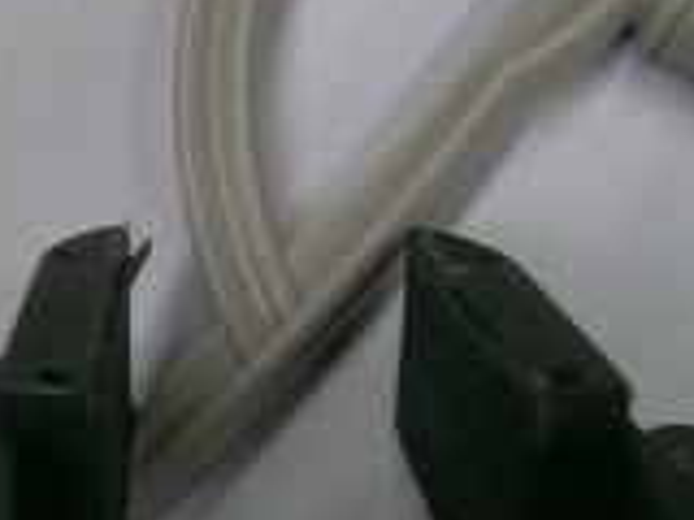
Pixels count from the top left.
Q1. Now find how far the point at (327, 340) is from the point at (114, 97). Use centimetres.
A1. 4.3 centimetres

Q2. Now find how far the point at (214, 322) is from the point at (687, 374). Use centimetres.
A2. 5.4 centimetres

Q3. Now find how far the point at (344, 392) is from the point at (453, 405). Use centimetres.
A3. 3.2 centimetres

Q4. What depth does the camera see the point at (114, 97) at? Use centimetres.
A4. 12.3 centimetres

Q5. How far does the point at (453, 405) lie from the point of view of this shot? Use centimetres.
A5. 8.3 centimetres

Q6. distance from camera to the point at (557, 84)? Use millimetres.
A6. 121 millimetres

